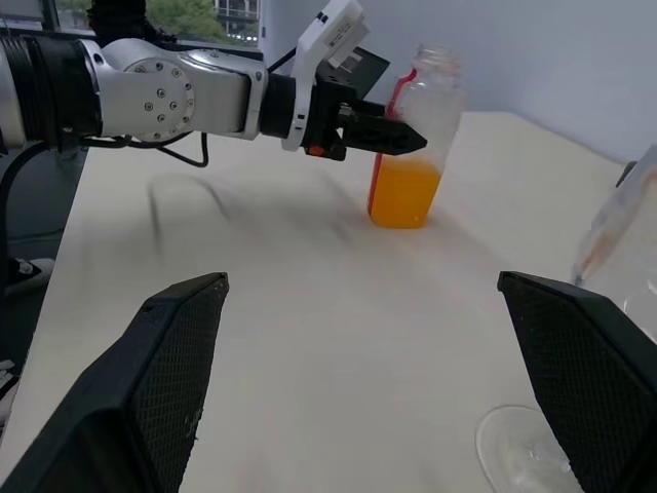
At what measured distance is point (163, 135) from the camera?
29.3 centimetres

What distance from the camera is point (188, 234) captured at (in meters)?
0.342

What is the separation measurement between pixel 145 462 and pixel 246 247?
281 mm

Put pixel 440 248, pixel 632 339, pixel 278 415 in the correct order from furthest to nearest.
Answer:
pixel 440 248 > pixel 278 415 > pixel 632 339

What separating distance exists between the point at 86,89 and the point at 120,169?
0.179 metres

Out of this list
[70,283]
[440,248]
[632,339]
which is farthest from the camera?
[440,248]

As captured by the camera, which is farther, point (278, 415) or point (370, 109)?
point (370, 109)

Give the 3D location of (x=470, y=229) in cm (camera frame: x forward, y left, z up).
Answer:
(41.5, -15.1, 1.7)

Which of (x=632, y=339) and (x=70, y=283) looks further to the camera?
(x=70, y=283)

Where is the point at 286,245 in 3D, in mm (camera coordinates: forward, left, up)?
(347, 31, 0)

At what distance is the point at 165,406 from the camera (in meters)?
0.066

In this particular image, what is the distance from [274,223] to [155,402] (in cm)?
31.4

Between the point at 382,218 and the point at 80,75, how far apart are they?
0.263 meters

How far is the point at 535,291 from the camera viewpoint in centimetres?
8.8

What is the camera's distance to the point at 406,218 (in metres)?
0.390

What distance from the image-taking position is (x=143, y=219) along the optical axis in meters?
0.353

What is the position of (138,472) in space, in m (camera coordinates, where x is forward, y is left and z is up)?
(0.061, 0.028, -0.034)

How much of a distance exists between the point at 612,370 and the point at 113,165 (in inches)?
18.29

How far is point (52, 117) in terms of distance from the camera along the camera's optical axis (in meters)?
0.253

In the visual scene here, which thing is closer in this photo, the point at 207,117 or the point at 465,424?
the point at 465,424

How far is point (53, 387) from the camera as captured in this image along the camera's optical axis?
214 millimetres

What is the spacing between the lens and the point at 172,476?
2.65 inches
